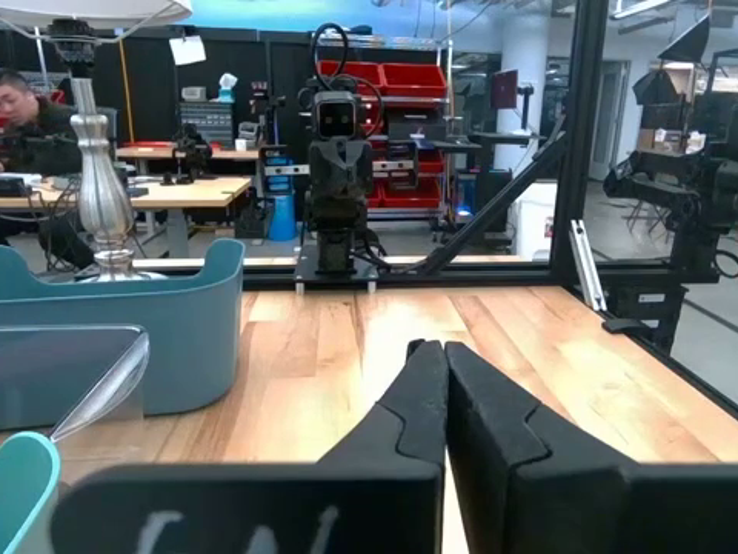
Question: Not the pixel distance, the real one: how far is the surface at (283,126) from the surface at (242,88) in m? Leave out the unit.
Answer: 0.47

Question: Not the pixel distance, the real one: how far is the surface at (237,411) from the surface at (237,145) in m? Leave out the unit.
Answer: 4.27

Question: Not the pixel distance, the real one: how far is the surface at (39,157) from the surface at (471,39) in m? Leave out the unit.
Answer: 3.64

Question: Is the surface at (471,39) set back farther from the camera than the surface at (537,388)? True or false?
Answer: true

Question: Let me know the depth of the surface at (237,411). (in m) Leave out the unit.
Answer: 0.45

Question: Depth-wise, the surface at (237,145) or the surface at (39,157): which comes first?
Answer: surface at (39,157)

